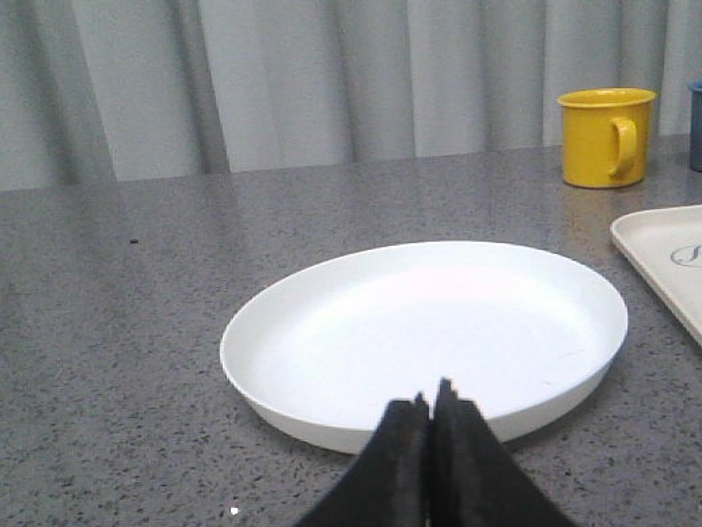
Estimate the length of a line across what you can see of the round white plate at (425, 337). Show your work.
Physical span ≈ 17.3 cm
Edge pixels: (221, 363), (628, 327)
Span in the image = √((628 - 221)² + (363 - 327)²) = 409 px
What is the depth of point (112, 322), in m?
0.381
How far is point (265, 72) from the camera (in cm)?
67.0
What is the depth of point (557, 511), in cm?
8.2
